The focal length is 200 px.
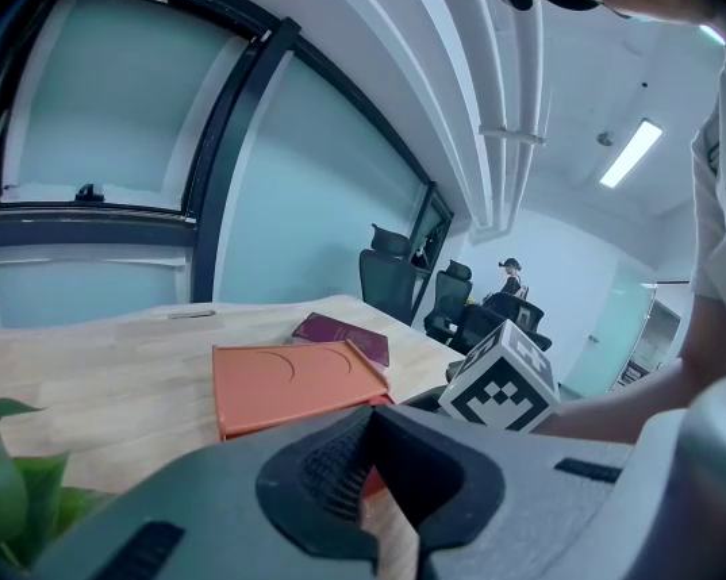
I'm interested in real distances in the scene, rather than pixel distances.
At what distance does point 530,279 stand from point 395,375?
347.7 cm

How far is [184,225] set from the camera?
0.57 metres

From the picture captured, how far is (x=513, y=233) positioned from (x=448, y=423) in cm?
382.2

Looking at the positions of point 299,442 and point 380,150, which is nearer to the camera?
point 299,442

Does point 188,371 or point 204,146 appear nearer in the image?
point 188,371

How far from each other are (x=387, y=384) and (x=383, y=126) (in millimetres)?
1423

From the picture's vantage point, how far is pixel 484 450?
52 mm

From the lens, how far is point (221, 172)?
57.5cm

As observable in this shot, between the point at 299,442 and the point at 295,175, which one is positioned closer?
the point at 299,442

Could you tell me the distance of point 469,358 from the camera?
0.517ft

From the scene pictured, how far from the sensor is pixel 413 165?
59.92 inches

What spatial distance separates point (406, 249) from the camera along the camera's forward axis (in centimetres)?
137.6

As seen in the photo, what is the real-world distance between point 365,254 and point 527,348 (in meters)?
0.99

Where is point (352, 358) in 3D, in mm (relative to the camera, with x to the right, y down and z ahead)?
(-20, 126, 359)

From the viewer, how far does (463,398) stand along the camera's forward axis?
0.13 metres

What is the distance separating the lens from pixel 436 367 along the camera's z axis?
1.885 feet

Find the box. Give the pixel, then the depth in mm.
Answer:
(296, 384), 257 mm

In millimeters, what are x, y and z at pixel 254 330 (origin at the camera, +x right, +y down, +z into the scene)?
(-266, 96, 463)
